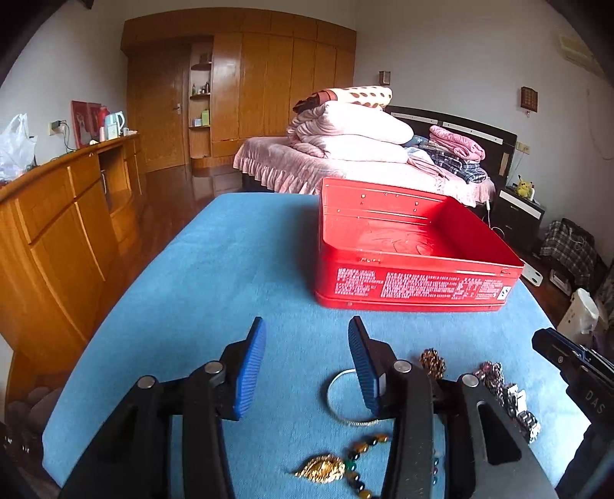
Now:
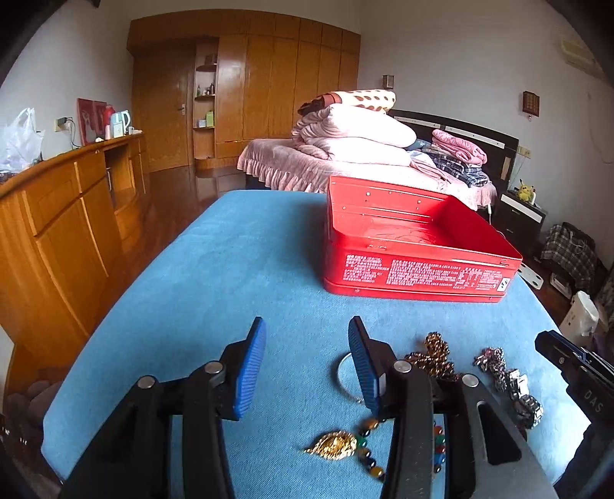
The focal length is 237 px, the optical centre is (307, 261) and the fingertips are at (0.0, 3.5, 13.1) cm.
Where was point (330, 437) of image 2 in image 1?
[318, 461]
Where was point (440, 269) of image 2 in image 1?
[438, 281]
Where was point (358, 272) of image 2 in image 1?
[351, 286]
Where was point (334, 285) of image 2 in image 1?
[325, 298]
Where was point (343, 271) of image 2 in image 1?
[334, 285]
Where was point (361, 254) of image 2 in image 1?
[353, 268]
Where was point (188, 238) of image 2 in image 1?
[179, 247]
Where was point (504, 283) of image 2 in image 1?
[505, 291]
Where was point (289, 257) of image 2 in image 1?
[281, 267]
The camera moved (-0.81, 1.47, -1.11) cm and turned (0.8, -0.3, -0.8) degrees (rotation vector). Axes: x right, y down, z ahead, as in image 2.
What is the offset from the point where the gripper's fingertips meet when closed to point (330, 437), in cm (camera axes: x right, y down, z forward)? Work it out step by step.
In image 1: (318, 461)
Lens distortion: too large to triangulate
Depth by eye ≈ 11.5 cm
Right of the camera ≈ 1.4 cm
Down from the camera ≈ 10.8 cm
Offset = (right, down, depth) - fingertips = (1.4, 10.8, 11.5) - (0.0, 3.5, 13.1) = (1.4, 7.3, -1.6) cm
If I closed now, would that point be between the fingertips? no
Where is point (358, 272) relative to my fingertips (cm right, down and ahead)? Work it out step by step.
In image 1: (351, 286)
Lens distortion: small
Without the rotation = (351, 286) rotated by (-0.8, 0.3, 0.8) degrees = (352, 290)
Shift in y = 290 - 272 = 18 px
Pixels from centre = 290 - 261 = 29 px
Depth = (focal length × move down - pixels from centre × move ahead) / shift = (237 × 1.47 - 29 × (-1.11)) / 18 = (348.39 - (-32.19)) / 18 = 380.58 / 18 = 21.1 cm
Right of the camera ≈ 4.7 cm
Down from the camera ≈ 1.0 cm
Offset = (right, down, depth) - fingertips = (4.7, 1.0, 21.1) - (0.0, 3.5, 13.1) = (4.7, -2.5, 8.0) cm
If I closed now, would that point be between the fingertips? no
